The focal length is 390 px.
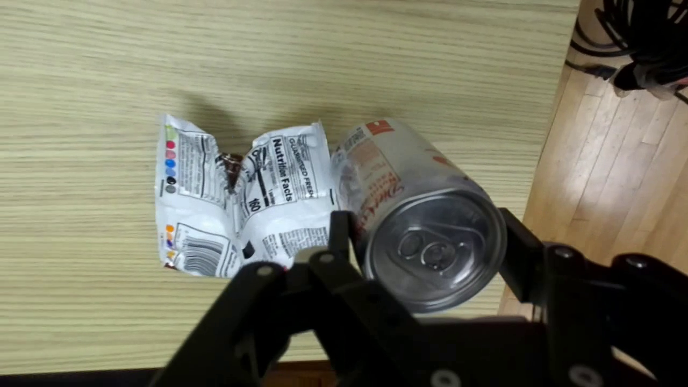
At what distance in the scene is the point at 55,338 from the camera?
0.294 metres

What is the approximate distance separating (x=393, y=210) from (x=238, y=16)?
6.19 inches

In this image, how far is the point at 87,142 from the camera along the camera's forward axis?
24.1cm

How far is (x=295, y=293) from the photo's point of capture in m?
0.113

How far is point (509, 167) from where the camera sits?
0.283 meters

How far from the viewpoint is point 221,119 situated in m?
0.245

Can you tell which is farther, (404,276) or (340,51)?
(340,51)

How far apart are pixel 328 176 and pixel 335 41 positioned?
8.1 cm

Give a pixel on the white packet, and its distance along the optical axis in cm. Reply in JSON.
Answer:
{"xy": [252, 220], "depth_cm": 24.1}

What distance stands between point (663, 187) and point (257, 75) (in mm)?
1379

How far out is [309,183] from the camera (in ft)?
0.775

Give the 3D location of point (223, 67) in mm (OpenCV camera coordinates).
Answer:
(-74, -72, 233)

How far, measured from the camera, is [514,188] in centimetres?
29.1

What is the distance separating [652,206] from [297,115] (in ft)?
4.457

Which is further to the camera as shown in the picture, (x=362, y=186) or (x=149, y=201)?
(x=149, y=201)

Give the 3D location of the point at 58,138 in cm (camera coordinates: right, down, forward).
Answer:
(-17.5, -3.0, 23.8)

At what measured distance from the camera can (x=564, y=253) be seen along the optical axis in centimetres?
12.2

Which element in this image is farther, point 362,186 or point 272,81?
point 272,81
